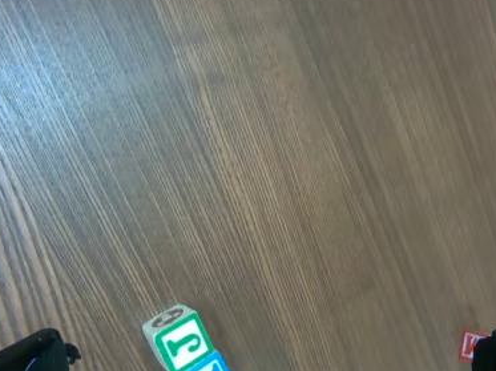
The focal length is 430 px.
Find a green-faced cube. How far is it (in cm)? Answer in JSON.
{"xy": [176, 333], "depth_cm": 25.8}
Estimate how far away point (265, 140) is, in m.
0.329
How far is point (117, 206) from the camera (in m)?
0.273
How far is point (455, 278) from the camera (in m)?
0.430
